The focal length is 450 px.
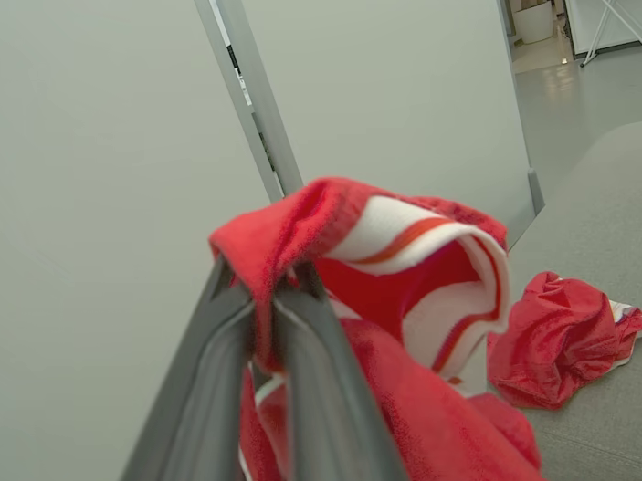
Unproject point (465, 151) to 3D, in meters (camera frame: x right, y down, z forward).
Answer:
(0.376, -0.235, 1.222)

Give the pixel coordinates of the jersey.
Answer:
(442, 461)

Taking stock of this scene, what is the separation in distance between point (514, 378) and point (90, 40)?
2.150 ft

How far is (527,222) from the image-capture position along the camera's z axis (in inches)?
60.07

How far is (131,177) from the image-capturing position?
56.8 cm

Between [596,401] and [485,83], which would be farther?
[485,83]

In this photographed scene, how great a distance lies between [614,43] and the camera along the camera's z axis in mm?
3986

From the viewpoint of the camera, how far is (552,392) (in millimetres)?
537

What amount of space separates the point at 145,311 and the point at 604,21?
470.3cm

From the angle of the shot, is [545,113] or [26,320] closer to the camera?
[26,320]

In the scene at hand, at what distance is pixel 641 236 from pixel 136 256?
77.4cm

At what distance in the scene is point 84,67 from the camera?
505 mm

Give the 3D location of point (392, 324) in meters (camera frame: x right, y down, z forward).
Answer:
(0.022, 0.025, 0.144)

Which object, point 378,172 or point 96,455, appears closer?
point 96,455

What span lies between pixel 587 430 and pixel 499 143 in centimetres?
98.7

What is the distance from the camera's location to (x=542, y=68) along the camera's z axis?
4.348 meters

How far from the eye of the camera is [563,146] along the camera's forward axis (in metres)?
2.611

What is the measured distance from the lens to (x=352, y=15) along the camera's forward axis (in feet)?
2.876
